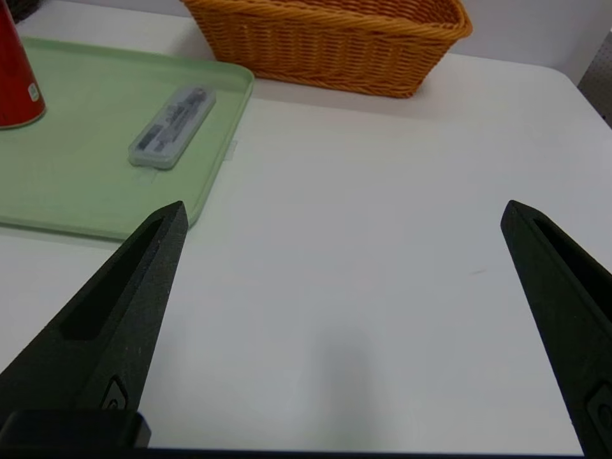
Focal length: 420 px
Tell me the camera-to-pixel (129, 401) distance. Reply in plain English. It's roughly 8.0 centimetres from the lens.
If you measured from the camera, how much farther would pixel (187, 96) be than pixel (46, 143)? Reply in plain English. Pixel (187, 96) sits 5.3 centimetres further back.
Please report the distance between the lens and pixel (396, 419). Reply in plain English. It's roughly 20.9 centimetres from the lens.
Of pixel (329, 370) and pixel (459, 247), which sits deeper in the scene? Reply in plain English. My answer is pixel (459, 247).
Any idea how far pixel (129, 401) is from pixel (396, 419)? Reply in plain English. I get 16.4 centimetres.
